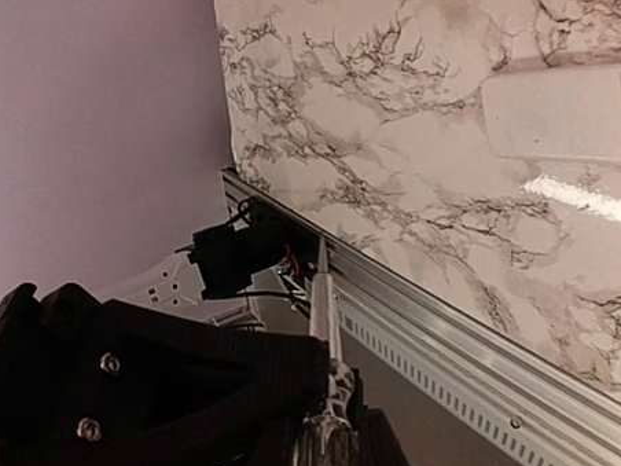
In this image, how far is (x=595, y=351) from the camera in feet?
0.92

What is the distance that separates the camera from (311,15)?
438mm

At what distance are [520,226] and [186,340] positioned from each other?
10.31 inches

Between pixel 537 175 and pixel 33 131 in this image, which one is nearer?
pixel 537 175

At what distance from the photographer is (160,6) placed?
2.114 feet

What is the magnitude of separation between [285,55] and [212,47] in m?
0.26

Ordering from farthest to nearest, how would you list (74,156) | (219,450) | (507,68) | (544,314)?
(74,156) > (544,314) > (507,68) > (219,450)

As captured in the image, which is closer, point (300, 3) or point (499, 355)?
point (499, 355)

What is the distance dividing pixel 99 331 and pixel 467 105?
0.28 m

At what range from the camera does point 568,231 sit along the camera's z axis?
274 millimetres

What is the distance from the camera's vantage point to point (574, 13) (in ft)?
0.71

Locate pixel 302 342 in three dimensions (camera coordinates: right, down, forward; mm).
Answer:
(-2, 25, 106)

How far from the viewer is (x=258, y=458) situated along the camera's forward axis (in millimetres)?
77

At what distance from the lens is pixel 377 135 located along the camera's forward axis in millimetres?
414

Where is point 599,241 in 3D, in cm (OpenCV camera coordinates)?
(17.8, 0.8, 25.5)

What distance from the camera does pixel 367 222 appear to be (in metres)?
0.47

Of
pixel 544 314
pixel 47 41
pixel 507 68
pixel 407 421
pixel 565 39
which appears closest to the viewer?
pixel 565 39

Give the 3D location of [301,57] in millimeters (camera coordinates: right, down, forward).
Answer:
(-10, -185, 476)

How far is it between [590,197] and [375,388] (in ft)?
1.30

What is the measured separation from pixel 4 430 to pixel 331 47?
409mm

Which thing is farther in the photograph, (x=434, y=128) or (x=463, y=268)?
(x=463, y=268)

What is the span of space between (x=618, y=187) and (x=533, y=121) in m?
0.06

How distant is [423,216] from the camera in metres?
0.40
